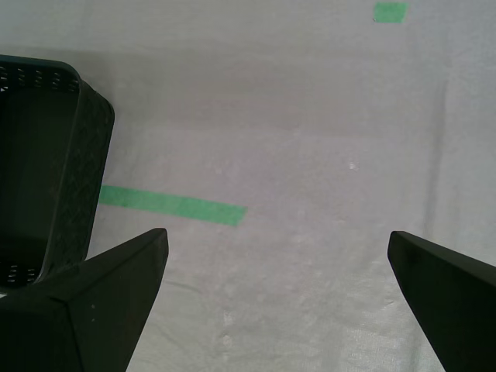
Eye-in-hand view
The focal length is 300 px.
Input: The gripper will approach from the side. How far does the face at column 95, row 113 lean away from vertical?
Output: 5°
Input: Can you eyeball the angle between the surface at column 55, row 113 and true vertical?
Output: 89°
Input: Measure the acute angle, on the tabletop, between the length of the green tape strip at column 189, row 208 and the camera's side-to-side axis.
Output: 9°
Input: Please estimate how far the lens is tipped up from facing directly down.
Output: 9°
